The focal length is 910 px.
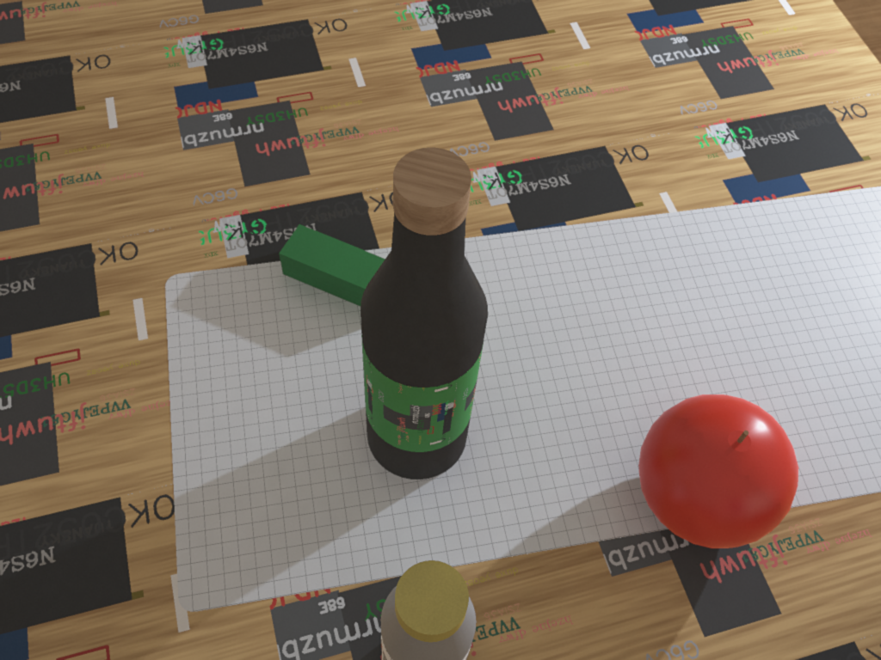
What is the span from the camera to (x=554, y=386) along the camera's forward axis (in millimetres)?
565

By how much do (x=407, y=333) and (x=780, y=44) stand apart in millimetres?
505

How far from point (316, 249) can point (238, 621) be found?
23.1 cm

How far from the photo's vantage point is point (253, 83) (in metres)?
0.69

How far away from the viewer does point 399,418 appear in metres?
0.46

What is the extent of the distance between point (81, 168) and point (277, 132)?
13.9cm

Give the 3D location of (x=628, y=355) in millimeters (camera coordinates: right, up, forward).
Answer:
(120, -16, 579)

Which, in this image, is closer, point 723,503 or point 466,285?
point 466,285

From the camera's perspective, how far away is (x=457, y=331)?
40.4cm

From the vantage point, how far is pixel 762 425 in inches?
18.64

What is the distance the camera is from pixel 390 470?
20.76 inches

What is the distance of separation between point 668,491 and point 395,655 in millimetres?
170

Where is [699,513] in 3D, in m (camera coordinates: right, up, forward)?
(0.133, -0.094, 0.465)

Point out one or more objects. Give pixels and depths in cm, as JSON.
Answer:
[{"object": "block", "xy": [329, 264], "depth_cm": 57.6}]

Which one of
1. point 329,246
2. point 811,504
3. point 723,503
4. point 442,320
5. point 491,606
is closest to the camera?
point 442,320

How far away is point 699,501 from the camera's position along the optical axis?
0.46 meters

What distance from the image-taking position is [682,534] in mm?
485

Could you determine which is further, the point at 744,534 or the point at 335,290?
the point at 335,290
